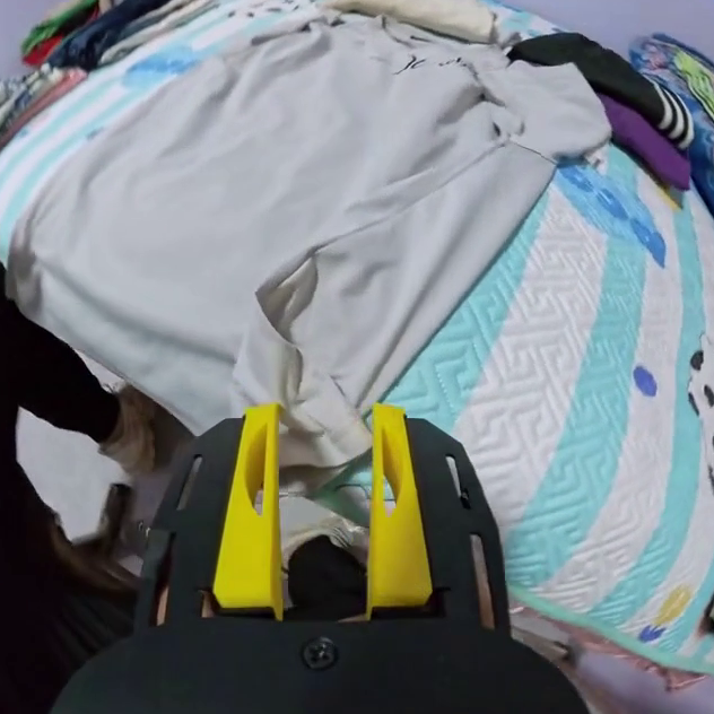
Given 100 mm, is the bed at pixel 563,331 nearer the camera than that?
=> No.
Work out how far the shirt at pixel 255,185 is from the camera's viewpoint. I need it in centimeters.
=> The shirt at pixel 255,185 sits about 26.1 cm away.
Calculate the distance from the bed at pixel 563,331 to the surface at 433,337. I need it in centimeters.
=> Around 12.1 cm, point to point.
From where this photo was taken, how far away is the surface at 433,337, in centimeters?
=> The depth is 23.3 cm.
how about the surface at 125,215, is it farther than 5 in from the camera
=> Yes.
